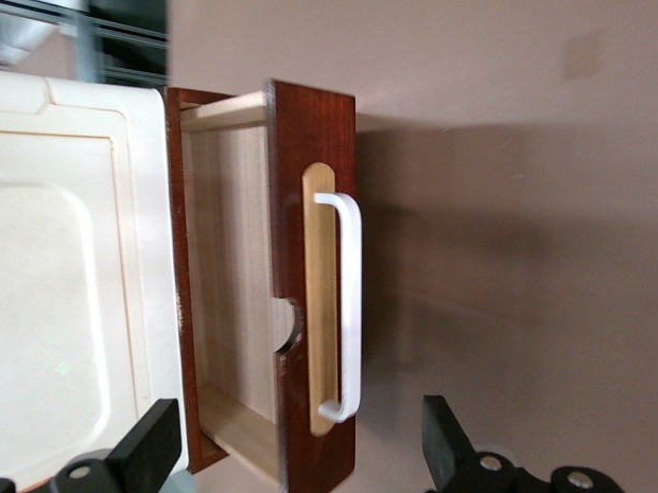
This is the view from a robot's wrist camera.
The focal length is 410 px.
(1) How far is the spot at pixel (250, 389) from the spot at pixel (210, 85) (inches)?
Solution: 18.6 in.
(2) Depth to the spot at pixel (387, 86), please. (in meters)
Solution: 0.403 m.
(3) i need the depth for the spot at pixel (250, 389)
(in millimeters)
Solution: 430 mm.
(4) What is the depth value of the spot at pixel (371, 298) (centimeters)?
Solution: 45.8 cm.
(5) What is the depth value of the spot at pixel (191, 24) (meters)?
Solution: 0.666 m.
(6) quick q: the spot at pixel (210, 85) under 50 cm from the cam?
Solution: No.
